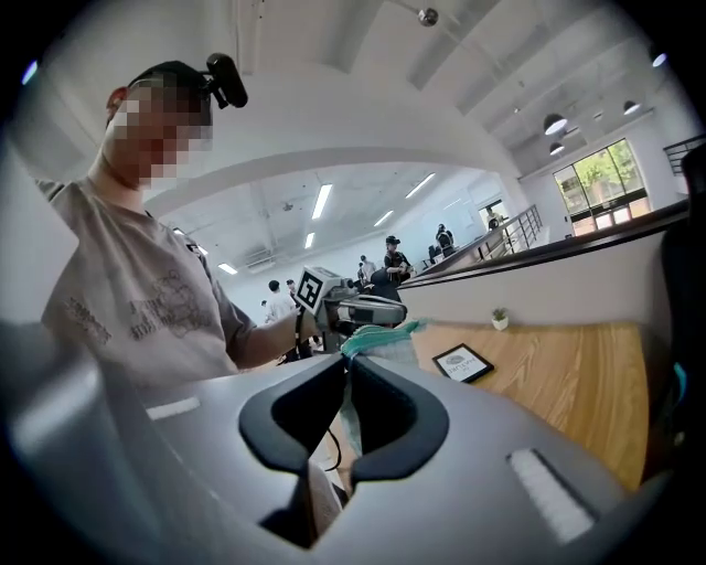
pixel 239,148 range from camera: 33.3 in
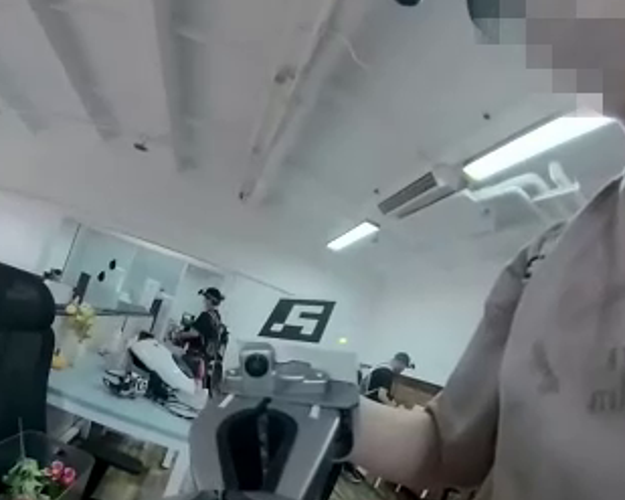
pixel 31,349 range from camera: 25.2 in
